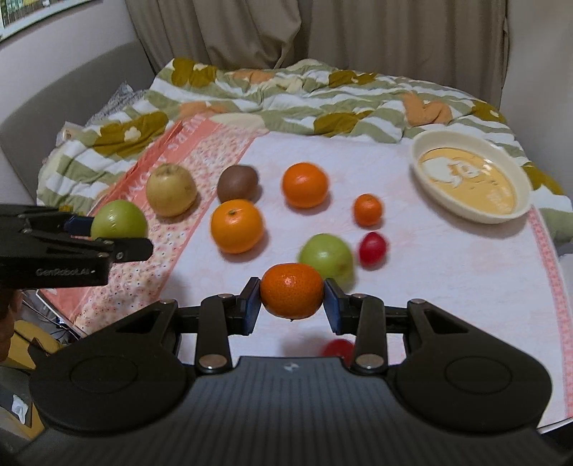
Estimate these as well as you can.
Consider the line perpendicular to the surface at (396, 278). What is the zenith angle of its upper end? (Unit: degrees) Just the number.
0
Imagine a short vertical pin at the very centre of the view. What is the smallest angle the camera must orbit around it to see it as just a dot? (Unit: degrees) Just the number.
40
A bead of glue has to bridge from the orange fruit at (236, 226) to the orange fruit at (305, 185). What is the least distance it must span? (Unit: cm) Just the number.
4.5
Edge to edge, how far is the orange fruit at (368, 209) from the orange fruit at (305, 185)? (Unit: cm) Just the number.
3.4
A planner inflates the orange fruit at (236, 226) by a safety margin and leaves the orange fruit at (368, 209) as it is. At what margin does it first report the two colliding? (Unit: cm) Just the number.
10.0
